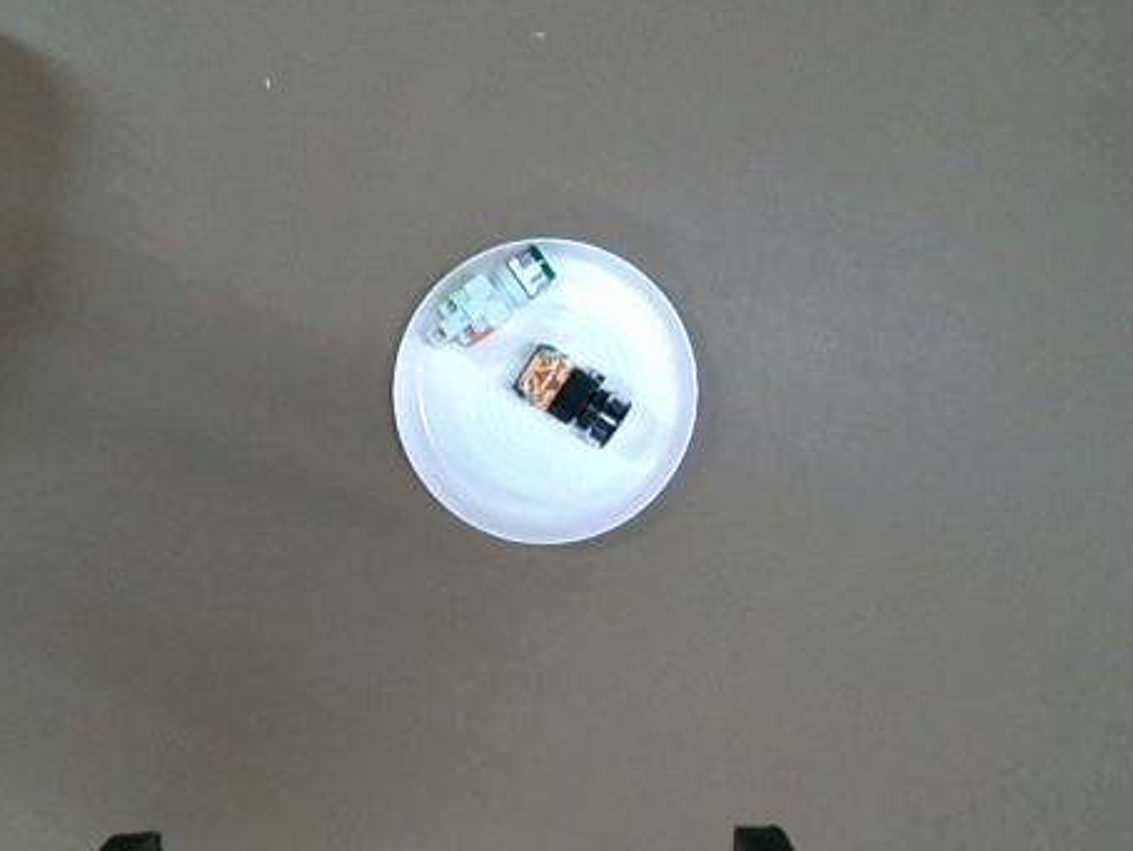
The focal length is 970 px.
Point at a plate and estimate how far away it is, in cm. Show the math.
Position in the image: (497, 460)
Edge pixels: (393, 391), (697, 391)
Size in pixels = 697 − 393 = 304 px
Physical size ≈ 18.5 cm
Distance from the camera = focal length × physical size / size in pixels = 970 × 18.5 / 304 = 59.0 cm
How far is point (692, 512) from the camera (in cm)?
60.7
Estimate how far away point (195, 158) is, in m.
0.596
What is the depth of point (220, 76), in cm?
58.7
